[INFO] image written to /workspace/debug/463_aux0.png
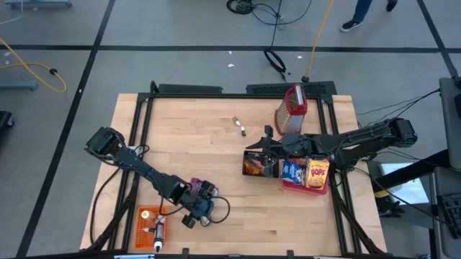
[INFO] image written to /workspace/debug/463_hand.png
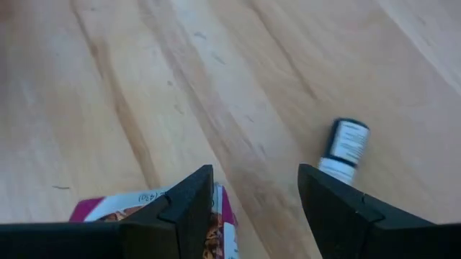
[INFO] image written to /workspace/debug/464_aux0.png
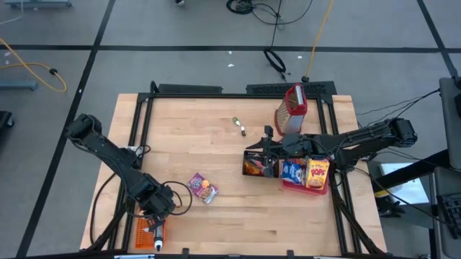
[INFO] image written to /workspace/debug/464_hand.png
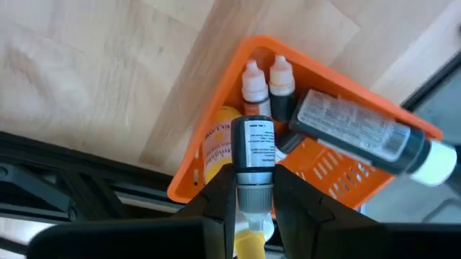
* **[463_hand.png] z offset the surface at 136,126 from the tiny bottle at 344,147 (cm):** 4
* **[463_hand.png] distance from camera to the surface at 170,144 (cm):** 15
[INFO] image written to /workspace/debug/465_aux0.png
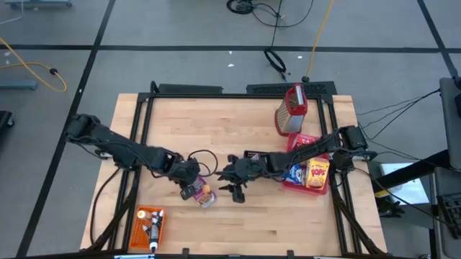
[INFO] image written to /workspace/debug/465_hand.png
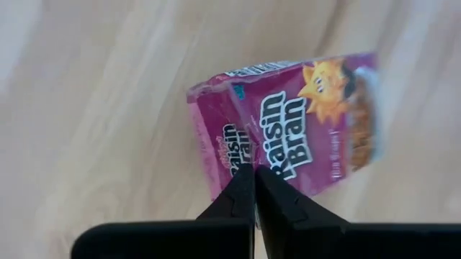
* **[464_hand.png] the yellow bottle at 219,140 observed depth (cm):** 15
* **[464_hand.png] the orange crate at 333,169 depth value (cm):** 21
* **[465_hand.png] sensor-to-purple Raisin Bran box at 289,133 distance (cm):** 12
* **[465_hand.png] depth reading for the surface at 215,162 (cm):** 12
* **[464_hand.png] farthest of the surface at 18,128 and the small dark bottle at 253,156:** surface at 18,128
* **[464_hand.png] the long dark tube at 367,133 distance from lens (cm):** 15
